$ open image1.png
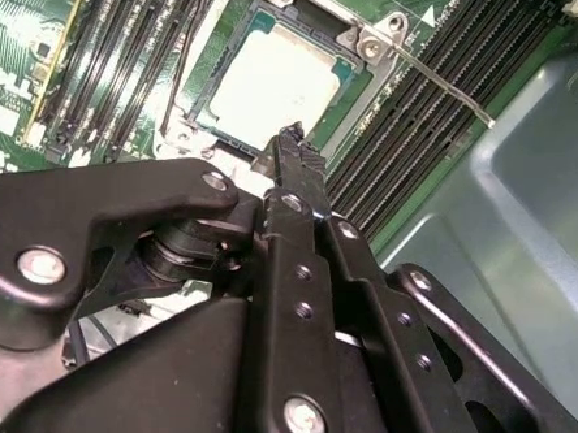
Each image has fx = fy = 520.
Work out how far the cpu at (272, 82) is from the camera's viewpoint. approx. 8.0 inches
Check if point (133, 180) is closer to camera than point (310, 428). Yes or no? no
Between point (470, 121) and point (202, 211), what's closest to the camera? point (202, 211)
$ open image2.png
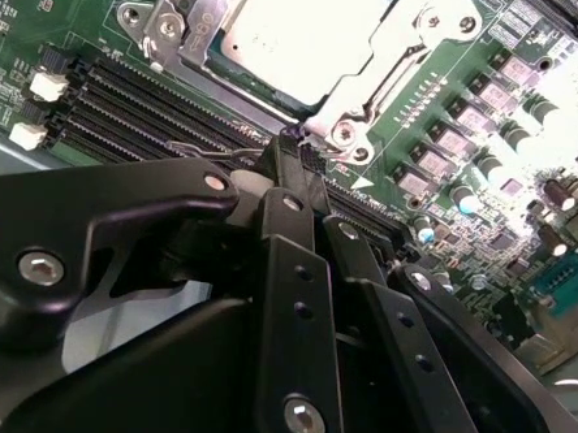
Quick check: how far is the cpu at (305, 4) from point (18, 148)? approx. 4.5 inches
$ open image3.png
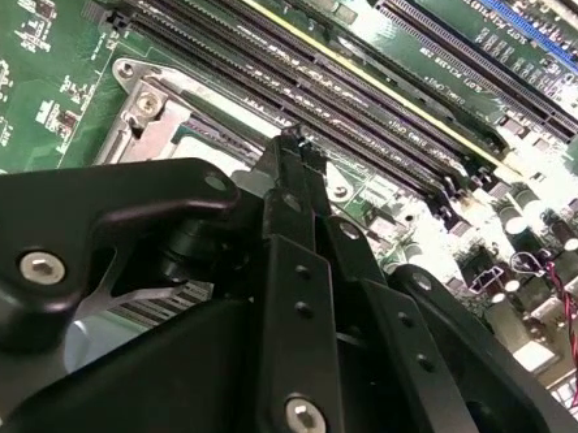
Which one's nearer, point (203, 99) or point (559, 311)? point (203, 99)
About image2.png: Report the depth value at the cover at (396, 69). approx. 6.7 inches
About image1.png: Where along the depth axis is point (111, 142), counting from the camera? approx. 8.4 inches
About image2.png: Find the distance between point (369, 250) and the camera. approx. 4.9 inches
